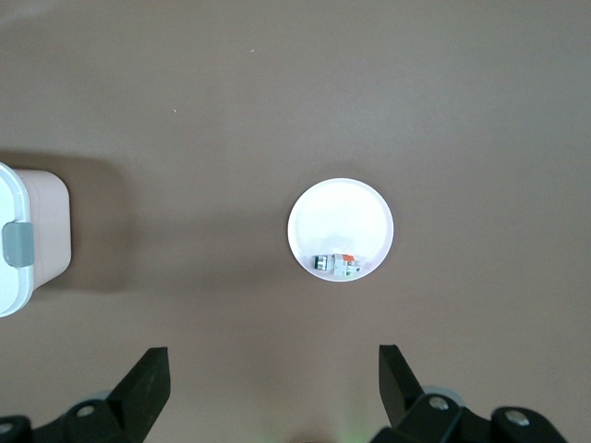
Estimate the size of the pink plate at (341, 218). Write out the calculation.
Real span ≈ 18.6 cm
Edge pixels: (287, 230), (393, 230)
Apparent span = 393 − 287 = 106 px
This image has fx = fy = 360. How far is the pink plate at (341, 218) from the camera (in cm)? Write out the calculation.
Depth = focal length × real span / apparent span = 360 × 18.6 / 106 = 63.2 cm
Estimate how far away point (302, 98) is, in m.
0.606
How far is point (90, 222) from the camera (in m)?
0.658
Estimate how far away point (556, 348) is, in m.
0.664
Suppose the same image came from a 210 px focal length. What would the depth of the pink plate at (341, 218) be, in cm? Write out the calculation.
Depth = focal length × real span / apparent span = 210 × 18.6 / 106 = 36.8 cm
